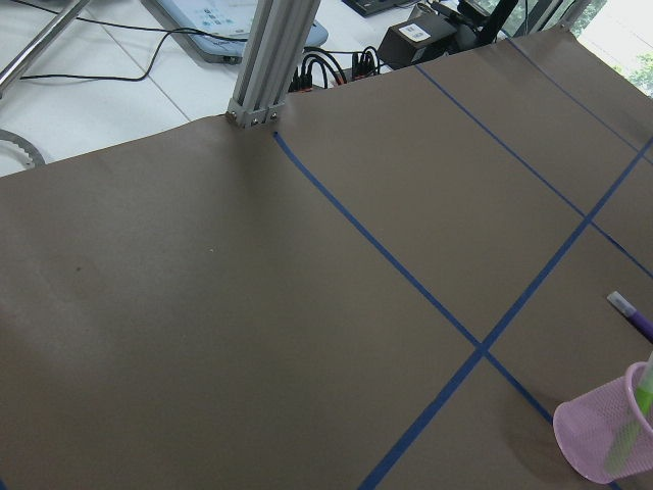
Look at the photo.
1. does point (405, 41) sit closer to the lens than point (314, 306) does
no
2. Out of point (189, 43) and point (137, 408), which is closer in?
point (137, 408)
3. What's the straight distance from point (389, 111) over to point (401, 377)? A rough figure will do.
~43cm
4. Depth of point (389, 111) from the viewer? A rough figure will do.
~73cm
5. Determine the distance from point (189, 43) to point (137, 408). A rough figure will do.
~66cm
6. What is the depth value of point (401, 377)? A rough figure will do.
~45cm
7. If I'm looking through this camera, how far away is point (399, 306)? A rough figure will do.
~50cm
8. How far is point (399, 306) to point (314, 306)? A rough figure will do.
~10cm
